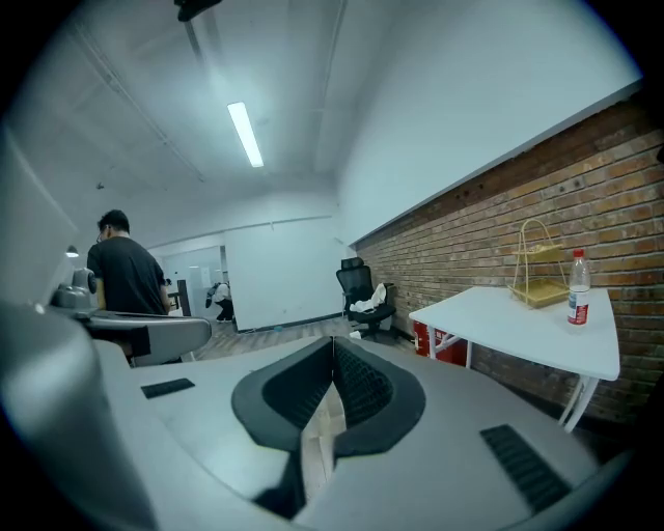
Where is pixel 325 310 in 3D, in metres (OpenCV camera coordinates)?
(-0.151, 0.954, 2.966)

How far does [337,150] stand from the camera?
98.98 inches

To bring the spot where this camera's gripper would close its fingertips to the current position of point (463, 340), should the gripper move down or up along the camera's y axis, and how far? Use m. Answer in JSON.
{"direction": "down", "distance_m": 0.502}

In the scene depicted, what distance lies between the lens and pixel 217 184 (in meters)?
2.711

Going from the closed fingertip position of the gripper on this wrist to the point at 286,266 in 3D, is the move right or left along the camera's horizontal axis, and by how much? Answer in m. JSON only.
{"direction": "left", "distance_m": 0.858}

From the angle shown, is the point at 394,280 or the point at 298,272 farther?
the point at 298,272

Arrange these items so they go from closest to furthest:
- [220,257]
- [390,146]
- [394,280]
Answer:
1. [390,146]
2. [394,280]
3. [220,257]

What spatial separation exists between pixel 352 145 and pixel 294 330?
10.347ft

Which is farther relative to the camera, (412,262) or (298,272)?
(298,272)

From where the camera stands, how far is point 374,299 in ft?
6.398

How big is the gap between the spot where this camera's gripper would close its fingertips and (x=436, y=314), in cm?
72.7

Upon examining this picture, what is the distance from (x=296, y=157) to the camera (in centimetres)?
259.4

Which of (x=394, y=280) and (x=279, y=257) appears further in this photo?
(x=279, y=257)

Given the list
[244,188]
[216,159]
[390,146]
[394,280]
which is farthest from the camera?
[244,188]

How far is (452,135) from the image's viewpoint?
2.115 ft

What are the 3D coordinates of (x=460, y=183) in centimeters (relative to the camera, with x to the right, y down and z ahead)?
(76.5, -47.1, 74.6)

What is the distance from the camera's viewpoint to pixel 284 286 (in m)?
2.861

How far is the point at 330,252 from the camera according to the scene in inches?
120.69

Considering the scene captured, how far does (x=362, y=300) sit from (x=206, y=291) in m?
4.597

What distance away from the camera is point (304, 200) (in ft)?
9.965

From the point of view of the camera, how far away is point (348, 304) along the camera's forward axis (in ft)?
6.358

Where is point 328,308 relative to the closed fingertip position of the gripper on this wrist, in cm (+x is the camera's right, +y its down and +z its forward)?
(-8.4, 86.2, 287.1)

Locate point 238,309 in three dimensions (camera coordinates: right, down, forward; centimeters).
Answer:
(-179.2, 91.6, 266.4)

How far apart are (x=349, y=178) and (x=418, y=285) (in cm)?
191.4

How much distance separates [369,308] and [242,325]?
2.409 metres

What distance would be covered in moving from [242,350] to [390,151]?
3089 mm

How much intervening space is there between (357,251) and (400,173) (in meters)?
1.822
